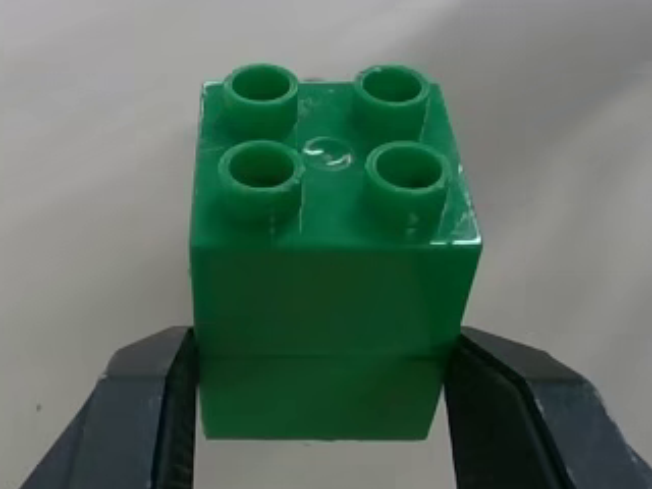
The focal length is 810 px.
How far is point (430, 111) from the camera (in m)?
0.105
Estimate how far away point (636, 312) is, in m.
0.205
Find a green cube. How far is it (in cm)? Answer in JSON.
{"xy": [335, 225], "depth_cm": 9.2}
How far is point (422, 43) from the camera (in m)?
0.320
